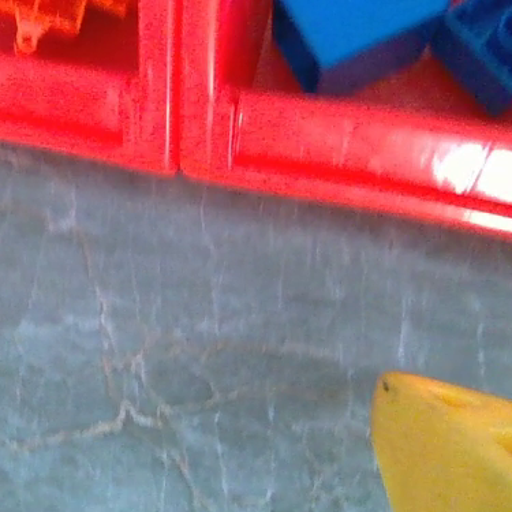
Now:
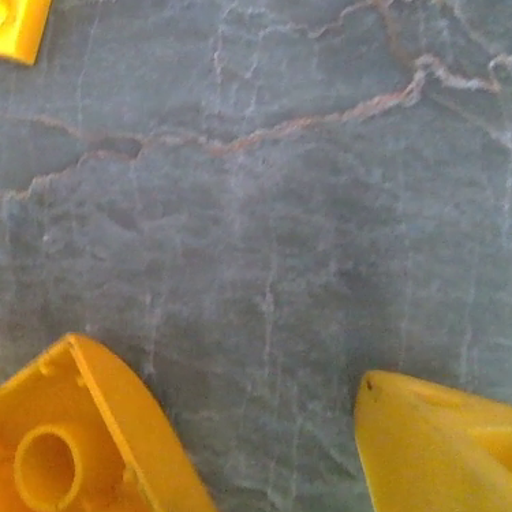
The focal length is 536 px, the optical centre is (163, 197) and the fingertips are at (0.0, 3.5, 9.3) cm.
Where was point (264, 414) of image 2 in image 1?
out of view
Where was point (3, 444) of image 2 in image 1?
out of view
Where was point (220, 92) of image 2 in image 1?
[19, 411]
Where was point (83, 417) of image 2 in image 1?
out of view
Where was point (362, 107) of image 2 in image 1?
[92, 429]
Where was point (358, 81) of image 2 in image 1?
[91, 413]
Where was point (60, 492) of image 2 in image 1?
out of view
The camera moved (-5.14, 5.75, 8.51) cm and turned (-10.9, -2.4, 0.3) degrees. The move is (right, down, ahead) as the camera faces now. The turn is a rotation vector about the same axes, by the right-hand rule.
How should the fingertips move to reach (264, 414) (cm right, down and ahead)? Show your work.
Same point in image 1: out of view, so can't triangulate
Estimated depth: about 9.8 cm
Right of the camera = (x - centre x) * depth / focal length = (264 - 163) * 9.8 / 536 = 1.8 cm
Down from the camera = (y - centre y) * depth / focal length = (414 - 197) * 9.8 / 536 = 4.0 cm
From the fingertips = (right, down, depth) - fingertips = (1.8, 4.0, 9.8) - (0.0, 3.5, 9.3) = (1.8, 0.5, 0.5) cm
Would the fingertips close on that exact spot? yes
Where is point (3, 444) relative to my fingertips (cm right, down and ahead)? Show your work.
Same point in image 1: out of view, so can't triangulate
Estimated depth: about 9.9 cm
Right of the camera = (x - centre x) * depth / focal length = (3 - 163) * 9.9 / 536 = -3.0 cm
Down from the camera = (y - centre y) * depth / focal length = (444 - 197) * 9.9 / 536 = 4.6 cm
From the fingertips = (right, down, depth) - fingertips = (-3.0, 4.6, 9.9) - (0.0, 3.5, 9.3) = (-3.0, 1.1, 0.6) cm
Would the fingertips close on that exact spot? maybe
